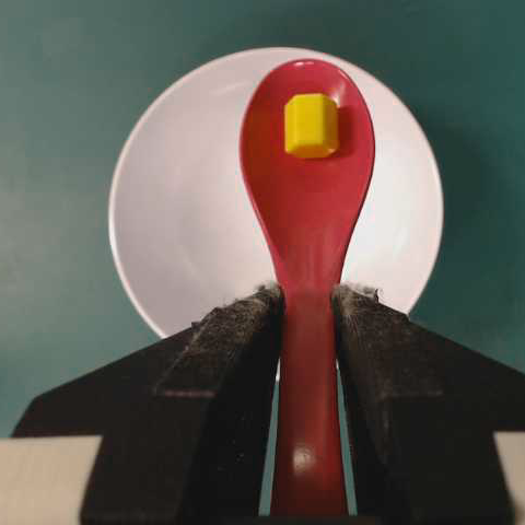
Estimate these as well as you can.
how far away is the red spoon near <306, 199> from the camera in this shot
Roughly 15.8 cm.
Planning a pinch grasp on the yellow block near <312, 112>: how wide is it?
1.2 cm
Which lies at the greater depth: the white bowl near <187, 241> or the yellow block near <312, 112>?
I think the white bowl.
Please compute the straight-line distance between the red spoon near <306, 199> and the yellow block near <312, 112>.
Roughly 1.9 cm.
